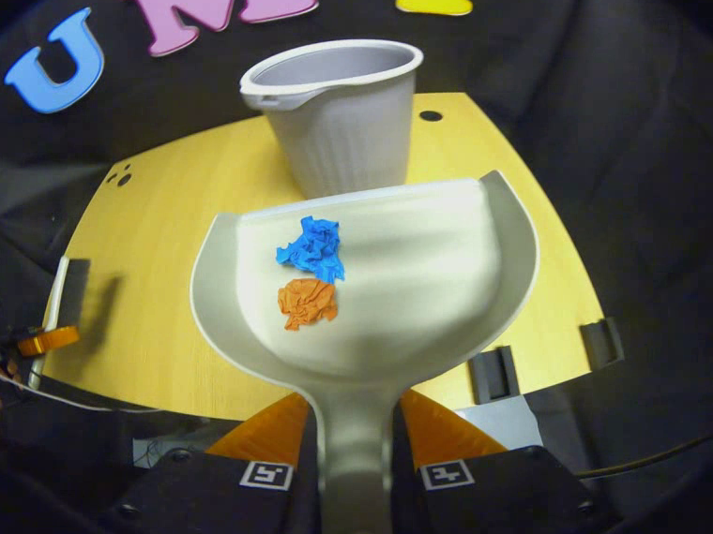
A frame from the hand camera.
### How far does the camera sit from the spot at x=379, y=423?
around 10.0 cm

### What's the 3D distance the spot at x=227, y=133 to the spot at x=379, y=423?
around 58.4 cm

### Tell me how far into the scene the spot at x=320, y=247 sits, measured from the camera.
around 17.5 cm

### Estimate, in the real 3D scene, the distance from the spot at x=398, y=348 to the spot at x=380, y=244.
around 6.8 cm

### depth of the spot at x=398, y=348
around 14.9 cm

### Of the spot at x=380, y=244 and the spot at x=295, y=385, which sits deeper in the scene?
the spot at x=380, y=244

